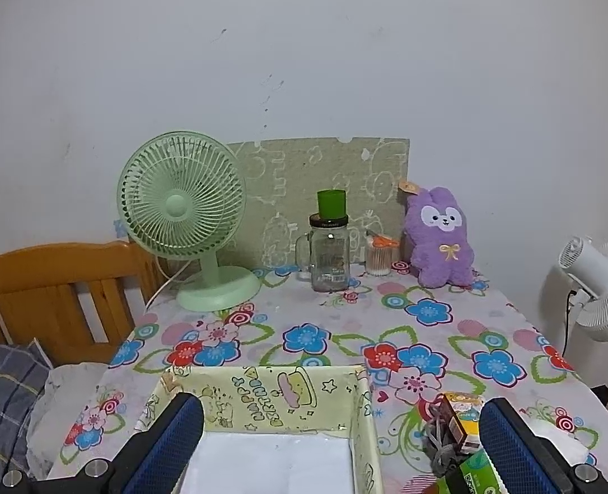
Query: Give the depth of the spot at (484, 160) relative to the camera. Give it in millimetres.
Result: 704 mm
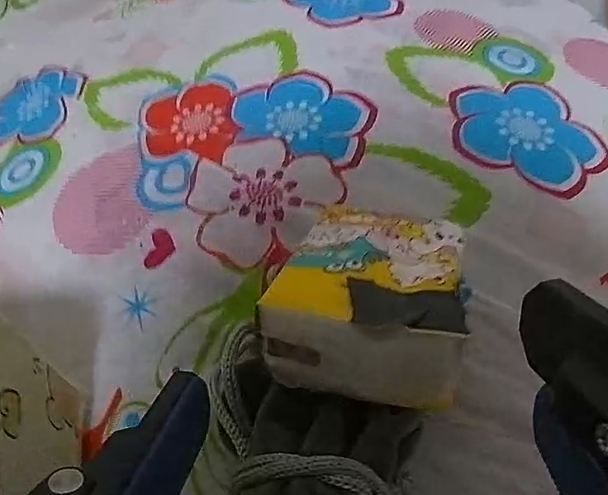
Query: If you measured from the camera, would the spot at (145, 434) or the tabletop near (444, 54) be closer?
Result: the spot at (145, 434)
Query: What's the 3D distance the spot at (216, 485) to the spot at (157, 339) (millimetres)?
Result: 57 mm
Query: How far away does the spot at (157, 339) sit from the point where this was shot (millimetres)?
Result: 176 mm
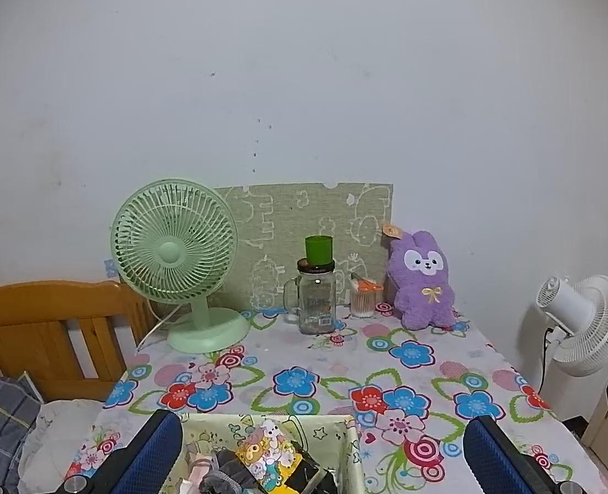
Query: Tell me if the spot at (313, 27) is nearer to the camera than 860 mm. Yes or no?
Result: yes
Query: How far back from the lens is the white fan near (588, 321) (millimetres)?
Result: 621 mm
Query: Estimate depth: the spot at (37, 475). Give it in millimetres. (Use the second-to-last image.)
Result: 116 mm
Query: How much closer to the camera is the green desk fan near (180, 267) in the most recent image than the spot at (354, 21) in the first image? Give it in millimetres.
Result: 94 mm
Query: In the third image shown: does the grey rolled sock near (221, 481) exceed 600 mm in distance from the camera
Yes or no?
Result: no
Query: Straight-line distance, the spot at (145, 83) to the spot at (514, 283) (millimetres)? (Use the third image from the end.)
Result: 1039 mm
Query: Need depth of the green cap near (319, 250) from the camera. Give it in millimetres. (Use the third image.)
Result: 624 mm
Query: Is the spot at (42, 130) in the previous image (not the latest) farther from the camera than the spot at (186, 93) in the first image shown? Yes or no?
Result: no
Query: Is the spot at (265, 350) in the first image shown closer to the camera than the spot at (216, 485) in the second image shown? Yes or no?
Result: no
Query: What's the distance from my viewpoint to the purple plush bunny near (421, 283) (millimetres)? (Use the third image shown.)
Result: 661 mm
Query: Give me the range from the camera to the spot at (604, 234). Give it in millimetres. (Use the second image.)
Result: 184 mm
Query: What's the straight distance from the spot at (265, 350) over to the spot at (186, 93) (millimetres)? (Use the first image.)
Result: 547 mm
